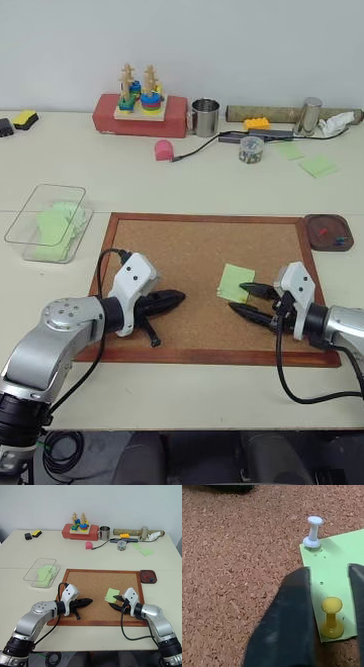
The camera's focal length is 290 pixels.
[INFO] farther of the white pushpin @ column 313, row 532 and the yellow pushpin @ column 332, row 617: white pushpin
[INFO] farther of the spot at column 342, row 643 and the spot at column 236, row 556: spot at column 236, row 556
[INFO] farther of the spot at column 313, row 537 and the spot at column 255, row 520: spot at column 255, row 520
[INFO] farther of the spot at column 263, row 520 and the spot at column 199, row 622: spot at column 263, row 520
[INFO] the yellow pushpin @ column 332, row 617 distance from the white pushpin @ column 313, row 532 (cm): 4
